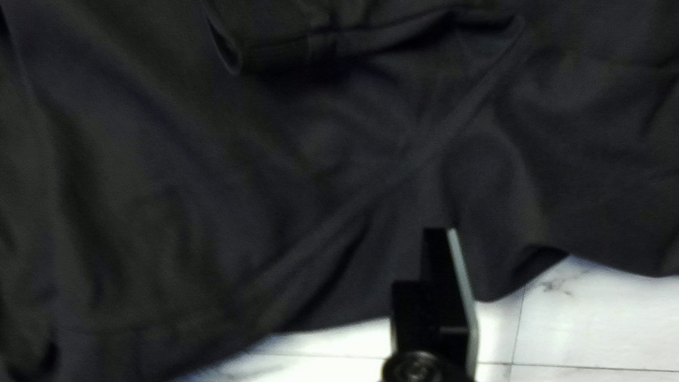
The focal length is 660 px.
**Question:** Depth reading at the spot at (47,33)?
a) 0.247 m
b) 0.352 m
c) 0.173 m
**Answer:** a

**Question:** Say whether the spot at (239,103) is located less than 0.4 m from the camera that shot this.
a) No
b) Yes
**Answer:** b

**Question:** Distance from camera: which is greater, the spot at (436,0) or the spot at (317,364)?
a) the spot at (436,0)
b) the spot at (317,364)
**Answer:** b

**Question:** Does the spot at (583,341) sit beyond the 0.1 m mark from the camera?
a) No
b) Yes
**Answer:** b

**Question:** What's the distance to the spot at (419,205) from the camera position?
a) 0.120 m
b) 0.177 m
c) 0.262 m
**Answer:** c

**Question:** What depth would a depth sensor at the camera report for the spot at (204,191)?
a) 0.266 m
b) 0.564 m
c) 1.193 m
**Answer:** a

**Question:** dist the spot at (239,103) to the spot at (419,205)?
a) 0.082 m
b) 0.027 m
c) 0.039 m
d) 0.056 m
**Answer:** a

